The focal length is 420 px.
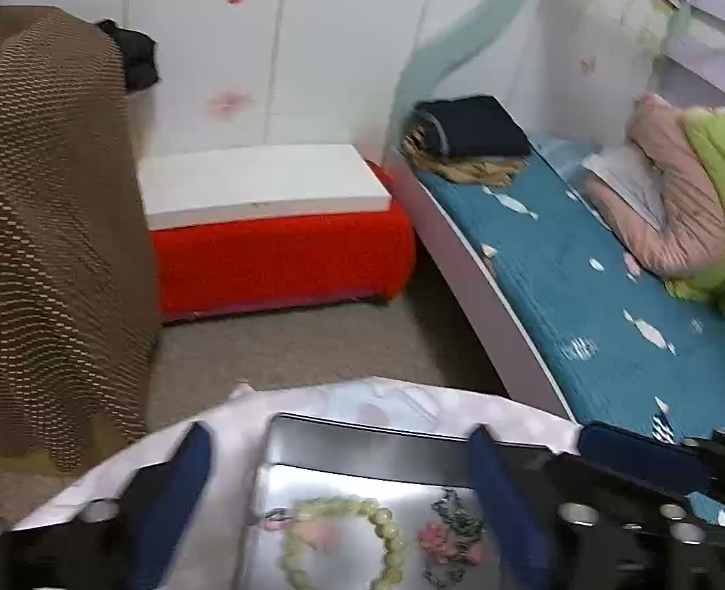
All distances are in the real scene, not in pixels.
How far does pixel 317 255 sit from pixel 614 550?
1.013 meters

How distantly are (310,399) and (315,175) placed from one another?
0.885 metres

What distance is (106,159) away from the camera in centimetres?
57.2

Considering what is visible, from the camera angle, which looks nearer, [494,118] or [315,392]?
[315,392]

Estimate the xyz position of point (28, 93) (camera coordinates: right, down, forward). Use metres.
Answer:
(-0.387, -0.249, 0.330)

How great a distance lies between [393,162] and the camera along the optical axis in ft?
4.060

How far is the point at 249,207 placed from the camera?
930 millimetres

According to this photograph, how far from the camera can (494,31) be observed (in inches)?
40.86

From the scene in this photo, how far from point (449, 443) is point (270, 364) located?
940 millimetres

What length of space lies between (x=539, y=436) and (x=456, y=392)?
0.071 metres

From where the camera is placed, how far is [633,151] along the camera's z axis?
1.074 meters

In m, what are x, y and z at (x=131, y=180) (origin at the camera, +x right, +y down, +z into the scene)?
(-0.440, -0.227, 0.696)

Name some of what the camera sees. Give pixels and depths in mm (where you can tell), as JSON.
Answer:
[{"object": "grey metal tray", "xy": [378, 446], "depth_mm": 191}, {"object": "red bench", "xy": [271, 244], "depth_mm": 974}, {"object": "bed", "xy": [610, 304], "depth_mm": 862}, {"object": "pale green bead bracelet", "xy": [339, 556]}]

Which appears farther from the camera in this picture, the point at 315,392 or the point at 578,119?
the point at 578,119

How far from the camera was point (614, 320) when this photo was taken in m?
0.824

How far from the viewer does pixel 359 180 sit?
3.510 feet

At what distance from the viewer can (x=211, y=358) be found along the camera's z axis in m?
1.047

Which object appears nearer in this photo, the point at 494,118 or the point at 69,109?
the point at 69,109
